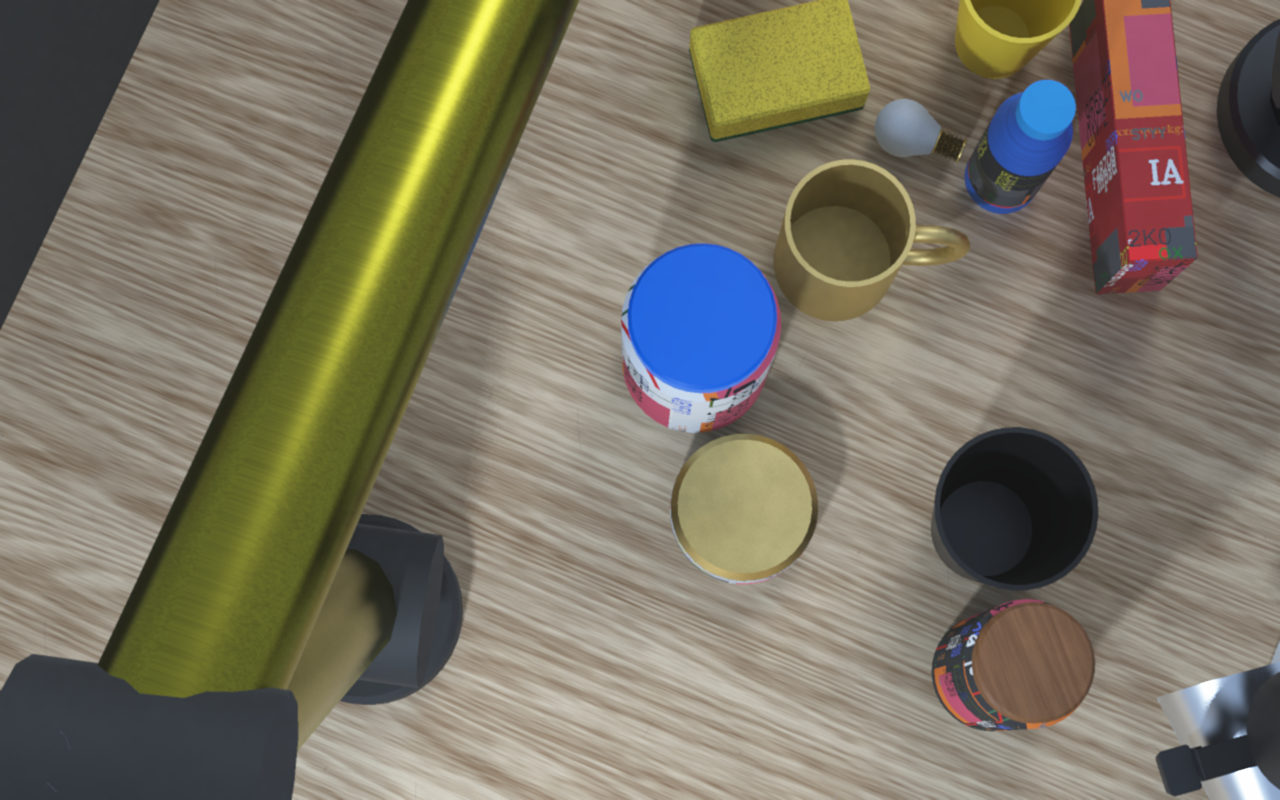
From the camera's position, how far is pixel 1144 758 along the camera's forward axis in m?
1.247

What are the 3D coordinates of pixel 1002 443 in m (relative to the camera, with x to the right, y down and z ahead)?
(0.200, 0.024, 1.187)

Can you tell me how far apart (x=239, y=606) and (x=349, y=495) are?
60 millimetres

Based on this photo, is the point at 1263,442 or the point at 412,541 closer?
the point at 412,541

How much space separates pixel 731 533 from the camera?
1232 millimetres

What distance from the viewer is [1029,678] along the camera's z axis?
1105 mm

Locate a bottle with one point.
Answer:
[1021, 147]

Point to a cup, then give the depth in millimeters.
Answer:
[1014,510], 1266 millimeters

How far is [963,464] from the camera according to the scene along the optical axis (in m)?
1.203

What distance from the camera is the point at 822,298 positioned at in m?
1.233

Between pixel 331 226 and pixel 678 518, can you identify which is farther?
pixel 678 518

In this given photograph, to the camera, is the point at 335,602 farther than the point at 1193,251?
No

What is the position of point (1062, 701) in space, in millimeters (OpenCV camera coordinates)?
(216, 154, 1103)

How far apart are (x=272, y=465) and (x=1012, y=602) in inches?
20.06

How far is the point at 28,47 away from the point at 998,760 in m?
0.673

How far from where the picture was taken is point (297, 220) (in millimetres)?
1296

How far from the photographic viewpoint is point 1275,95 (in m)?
1.203

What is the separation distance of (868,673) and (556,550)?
7.70 inches

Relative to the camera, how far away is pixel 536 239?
1.295 m
